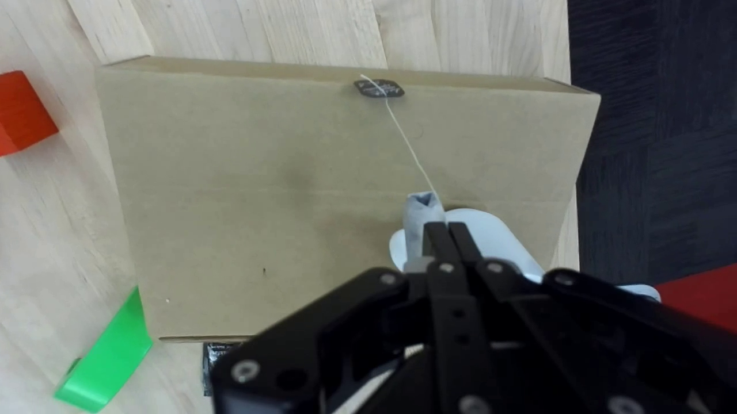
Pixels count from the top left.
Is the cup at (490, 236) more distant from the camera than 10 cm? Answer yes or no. yes
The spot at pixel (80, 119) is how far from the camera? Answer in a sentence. The camera is 33.5 cm from the spot at pixel (80, 119).
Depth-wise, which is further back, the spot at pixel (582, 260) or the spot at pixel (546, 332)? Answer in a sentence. The spot at pixel (582, 260) lies farther out.
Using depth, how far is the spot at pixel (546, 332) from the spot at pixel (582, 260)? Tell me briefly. Somewhere around 167.4 cm.
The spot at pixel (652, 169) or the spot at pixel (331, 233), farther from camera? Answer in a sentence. I think the spot at pixel (652, 169).
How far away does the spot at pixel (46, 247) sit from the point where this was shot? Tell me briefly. 37.9 cm or so.
